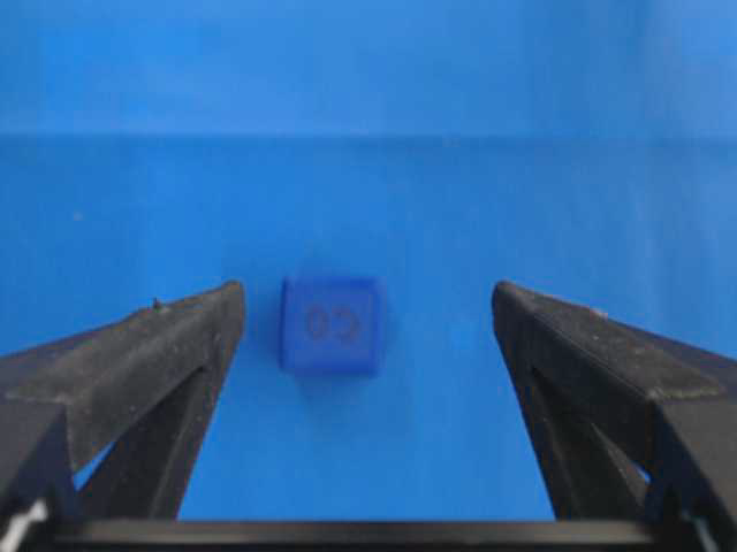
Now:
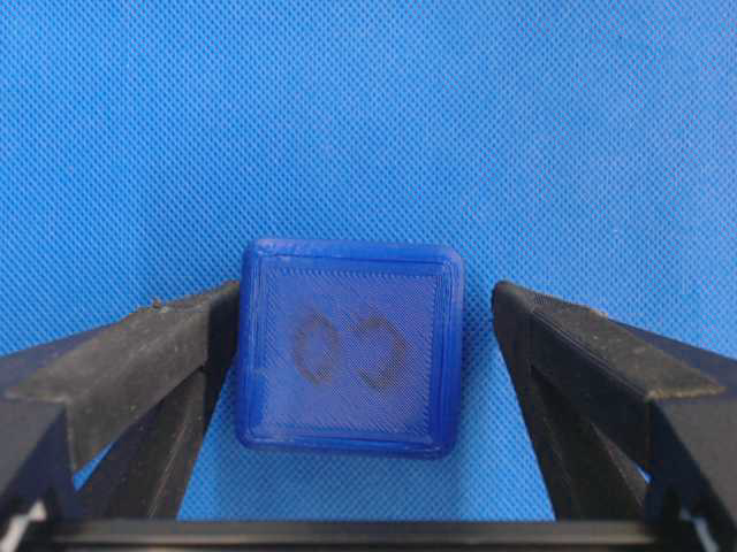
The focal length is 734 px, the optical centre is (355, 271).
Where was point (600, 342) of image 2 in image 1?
on the gripper
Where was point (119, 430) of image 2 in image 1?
on the gripper
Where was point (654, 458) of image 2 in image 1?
on the gripper
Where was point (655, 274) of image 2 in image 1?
hidden
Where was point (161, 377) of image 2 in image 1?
on the gripper
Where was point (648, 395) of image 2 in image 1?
on the gripper
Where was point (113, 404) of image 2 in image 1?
on the gripper
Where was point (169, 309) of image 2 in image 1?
on the gripper
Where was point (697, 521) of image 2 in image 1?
on the gripper
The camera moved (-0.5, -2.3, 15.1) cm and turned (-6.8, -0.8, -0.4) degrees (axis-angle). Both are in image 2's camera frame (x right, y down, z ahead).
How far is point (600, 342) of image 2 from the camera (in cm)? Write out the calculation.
Same point in image 1: it moves with the camera, so can't triangulate
Depth by eye ≈ 11.6 cm
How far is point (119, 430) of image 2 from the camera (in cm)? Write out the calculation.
Same point in image 1: it moves with the camera, so can't triangulate
Depth by eye ≈ 10.3 cm
